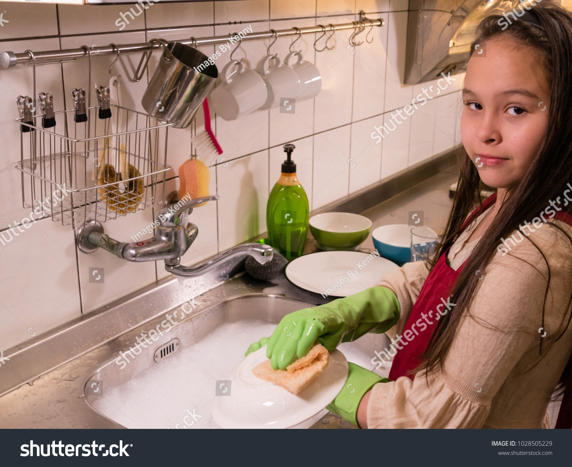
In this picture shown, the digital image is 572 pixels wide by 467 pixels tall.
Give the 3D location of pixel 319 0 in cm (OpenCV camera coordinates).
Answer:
(9, -59, 144)

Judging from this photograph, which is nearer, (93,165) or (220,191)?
(93,165)

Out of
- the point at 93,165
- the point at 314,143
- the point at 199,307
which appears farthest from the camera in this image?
the point at 314,143

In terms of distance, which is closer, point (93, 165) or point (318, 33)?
point (93, 165)

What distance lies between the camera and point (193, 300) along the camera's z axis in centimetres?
128

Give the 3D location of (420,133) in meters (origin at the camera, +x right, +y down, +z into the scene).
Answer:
(0.51, -0.38, 2.15)

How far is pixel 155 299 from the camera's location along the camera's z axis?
120 centimetres

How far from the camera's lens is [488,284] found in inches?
27.9

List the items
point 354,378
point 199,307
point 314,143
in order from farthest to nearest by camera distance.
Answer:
point 314,143 > point 199,307 > point 354,378

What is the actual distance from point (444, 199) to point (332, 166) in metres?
0.62

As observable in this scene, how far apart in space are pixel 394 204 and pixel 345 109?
426mm

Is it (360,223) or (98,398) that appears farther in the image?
(360,223)

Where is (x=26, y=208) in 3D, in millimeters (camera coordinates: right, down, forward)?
(-423, -41, 918)

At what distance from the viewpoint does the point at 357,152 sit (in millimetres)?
1815

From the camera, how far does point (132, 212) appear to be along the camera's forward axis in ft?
3.49

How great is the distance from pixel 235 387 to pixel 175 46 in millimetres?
596

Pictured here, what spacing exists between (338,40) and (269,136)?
0.39m

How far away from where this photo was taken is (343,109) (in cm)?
169

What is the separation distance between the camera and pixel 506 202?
0.76 m

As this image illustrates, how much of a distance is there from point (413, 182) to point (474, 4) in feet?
2.10

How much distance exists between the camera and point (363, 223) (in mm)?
1610

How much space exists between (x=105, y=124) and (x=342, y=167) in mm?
917

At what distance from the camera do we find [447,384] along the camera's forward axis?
2.41ft
